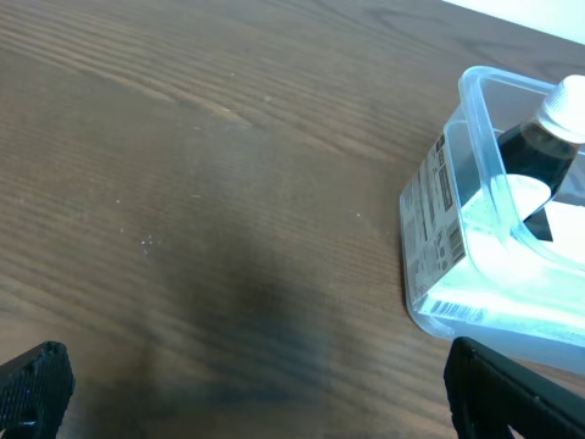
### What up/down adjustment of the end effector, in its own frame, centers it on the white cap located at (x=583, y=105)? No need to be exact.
up 4 centimeters

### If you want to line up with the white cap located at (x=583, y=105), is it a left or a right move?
right

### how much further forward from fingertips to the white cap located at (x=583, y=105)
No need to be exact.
12 centimeters

